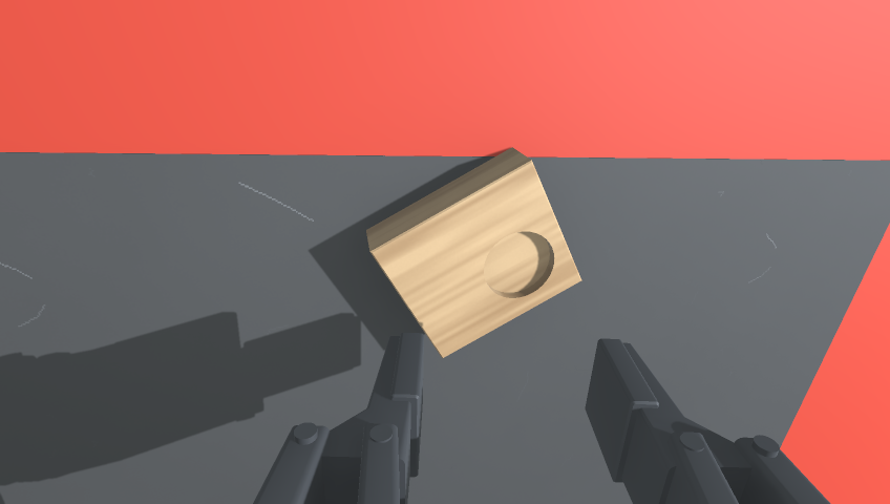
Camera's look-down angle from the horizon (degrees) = 62
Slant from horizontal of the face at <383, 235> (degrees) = 90
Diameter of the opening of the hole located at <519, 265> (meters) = 0.03
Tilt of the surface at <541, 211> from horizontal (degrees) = 0
